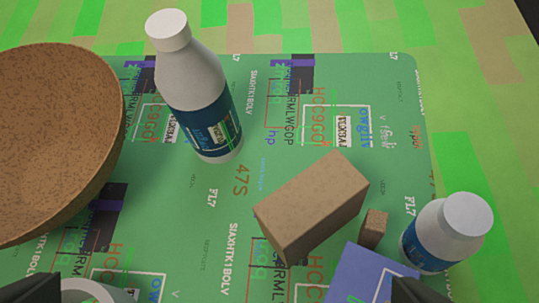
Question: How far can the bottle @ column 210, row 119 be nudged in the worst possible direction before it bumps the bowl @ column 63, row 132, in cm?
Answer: 3.9 cm

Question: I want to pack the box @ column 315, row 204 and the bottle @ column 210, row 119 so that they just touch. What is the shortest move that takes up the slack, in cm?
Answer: 8.7 cm

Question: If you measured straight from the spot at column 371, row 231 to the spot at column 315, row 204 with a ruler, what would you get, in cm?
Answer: 5.0 cm

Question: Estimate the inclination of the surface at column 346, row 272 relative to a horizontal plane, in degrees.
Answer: 0 deg

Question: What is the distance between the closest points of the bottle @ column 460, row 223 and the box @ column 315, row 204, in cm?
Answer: 4.1 cm

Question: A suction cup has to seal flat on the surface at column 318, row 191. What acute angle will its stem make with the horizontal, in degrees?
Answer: 90 deg

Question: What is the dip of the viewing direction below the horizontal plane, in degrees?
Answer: 61 deg

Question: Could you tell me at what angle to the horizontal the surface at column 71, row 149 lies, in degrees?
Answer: 0 deg

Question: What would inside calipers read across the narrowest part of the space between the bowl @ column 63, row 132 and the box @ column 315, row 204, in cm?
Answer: 12.7 cm

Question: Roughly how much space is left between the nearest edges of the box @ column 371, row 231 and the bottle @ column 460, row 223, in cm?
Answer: 2.0 cm

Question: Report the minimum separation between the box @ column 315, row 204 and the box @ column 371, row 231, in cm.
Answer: 1.1 cm

